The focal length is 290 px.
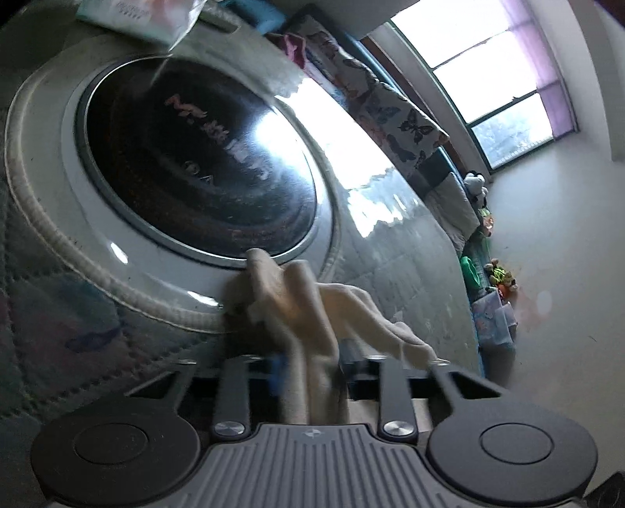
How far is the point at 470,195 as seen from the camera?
2154 mm

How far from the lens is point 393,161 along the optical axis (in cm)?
175.6

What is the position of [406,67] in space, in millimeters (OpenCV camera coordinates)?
(779, -1781, 1939)

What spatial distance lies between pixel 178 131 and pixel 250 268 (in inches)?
4.88

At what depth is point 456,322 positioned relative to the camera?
48.8 cm

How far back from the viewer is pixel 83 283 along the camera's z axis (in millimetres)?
101

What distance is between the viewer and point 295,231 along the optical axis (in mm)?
241

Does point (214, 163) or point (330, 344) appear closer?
point (330, 344)

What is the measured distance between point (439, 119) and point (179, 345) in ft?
9.479

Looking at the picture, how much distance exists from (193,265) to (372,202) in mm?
287

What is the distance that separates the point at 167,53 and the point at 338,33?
1.654m

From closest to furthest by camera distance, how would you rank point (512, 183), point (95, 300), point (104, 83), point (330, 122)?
point (95, 300) < point (104, 83) < point (330, 122) < point (512, 183)

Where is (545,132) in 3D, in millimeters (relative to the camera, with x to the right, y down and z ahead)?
(2542, -1575, 2150)

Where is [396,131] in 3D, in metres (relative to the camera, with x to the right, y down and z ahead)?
(0.515, -0.910, 1.632)

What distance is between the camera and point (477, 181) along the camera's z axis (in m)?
2.079

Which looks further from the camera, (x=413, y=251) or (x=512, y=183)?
(x=512, y=183)

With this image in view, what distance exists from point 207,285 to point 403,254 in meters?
0.305

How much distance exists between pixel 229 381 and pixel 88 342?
0.237ft

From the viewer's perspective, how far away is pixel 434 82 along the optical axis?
200.3 cm

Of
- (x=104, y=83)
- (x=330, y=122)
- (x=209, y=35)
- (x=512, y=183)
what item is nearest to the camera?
(x=104, y=83)

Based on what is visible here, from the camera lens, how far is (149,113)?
164 millimetres

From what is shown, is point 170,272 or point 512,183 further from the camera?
point 512,183

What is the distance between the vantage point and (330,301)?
17.9 cm
